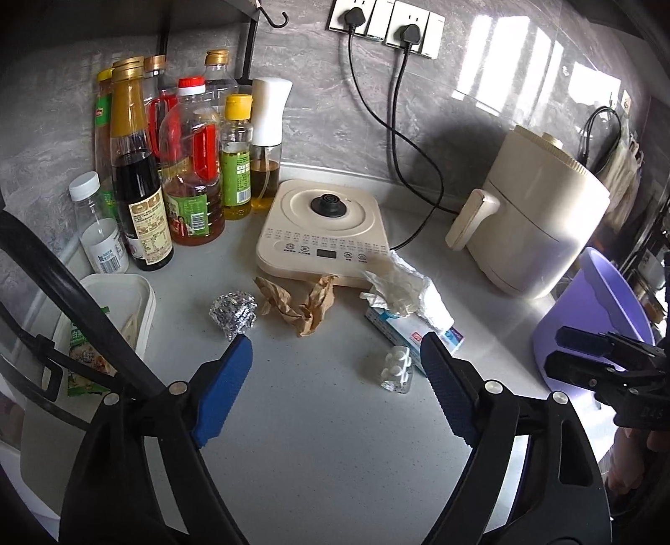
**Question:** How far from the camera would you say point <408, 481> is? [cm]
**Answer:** 16.3

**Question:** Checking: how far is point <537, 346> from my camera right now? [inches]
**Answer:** 11.1

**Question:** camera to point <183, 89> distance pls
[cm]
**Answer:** 19.0

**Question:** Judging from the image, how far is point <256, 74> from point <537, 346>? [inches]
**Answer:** 23.7

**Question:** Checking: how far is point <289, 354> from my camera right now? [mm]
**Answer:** 240

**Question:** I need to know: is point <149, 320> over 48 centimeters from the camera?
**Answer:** no

